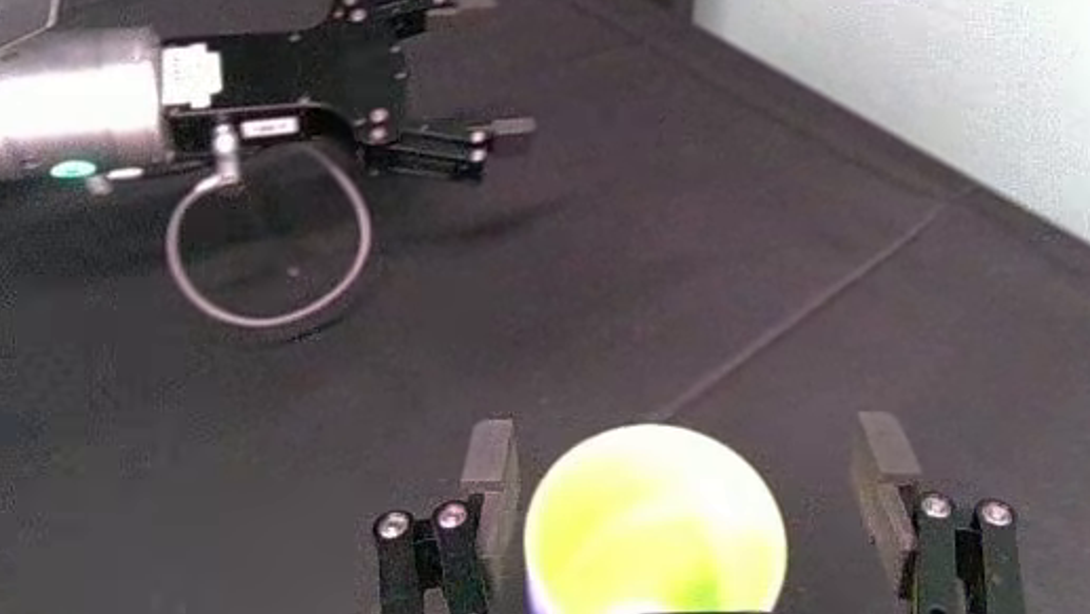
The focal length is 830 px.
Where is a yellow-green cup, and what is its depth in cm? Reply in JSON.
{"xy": [650, 522], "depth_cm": 23.5}
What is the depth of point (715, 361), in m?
0.386
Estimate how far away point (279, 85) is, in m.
0.347
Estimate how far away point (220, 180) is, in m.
0.329
